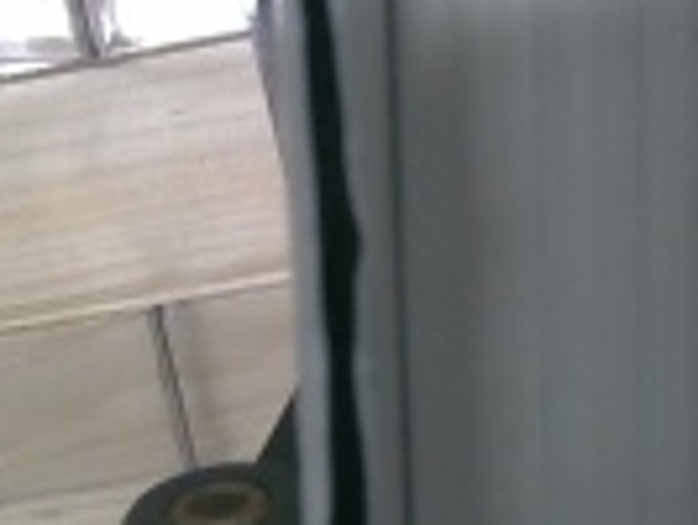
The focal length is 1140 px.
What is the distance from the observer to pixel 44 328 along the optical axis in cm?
28.1

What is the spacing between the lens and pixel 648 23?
0.051 m

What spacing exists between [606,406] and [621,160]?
12 millimetres

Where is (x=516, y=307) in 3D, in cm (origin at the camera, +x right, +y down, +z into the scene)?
(0.8, 0.2, 5.5)

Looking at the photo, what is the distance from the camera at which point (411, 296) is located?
0.056 m

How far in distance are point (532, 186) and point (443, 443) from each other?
1.4 cm

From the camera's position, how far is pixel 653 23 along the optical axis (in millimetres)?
51

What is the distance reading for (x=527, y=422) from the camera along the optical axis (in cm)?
5.6

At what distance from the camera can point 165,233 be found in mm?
270

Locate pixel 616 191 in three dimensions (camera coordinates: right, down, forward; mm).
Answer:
(13, -3, 52)

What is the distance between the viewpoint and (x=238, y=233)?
266 mm

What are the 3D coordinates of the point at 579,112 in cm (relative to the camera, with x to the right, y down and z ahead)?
(1.1, -0.7, 5.2)

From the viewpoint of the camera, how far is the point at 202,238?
26.9 centimetres

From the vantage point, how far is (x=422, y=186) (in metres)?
0.054
